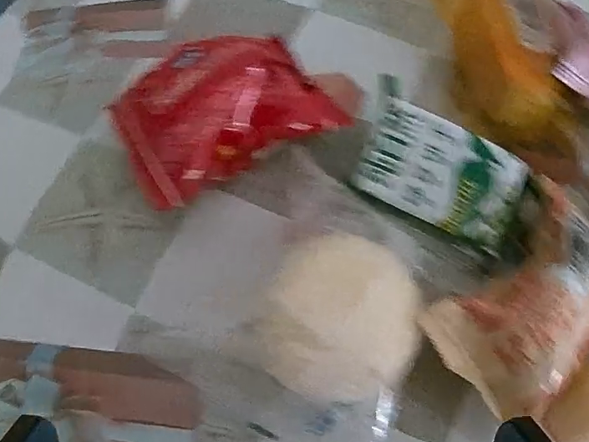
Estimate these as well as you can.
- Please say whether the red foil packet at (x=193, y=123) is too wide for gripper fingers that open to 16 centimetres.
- no
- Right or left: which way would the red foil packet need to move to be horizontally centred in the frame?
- right
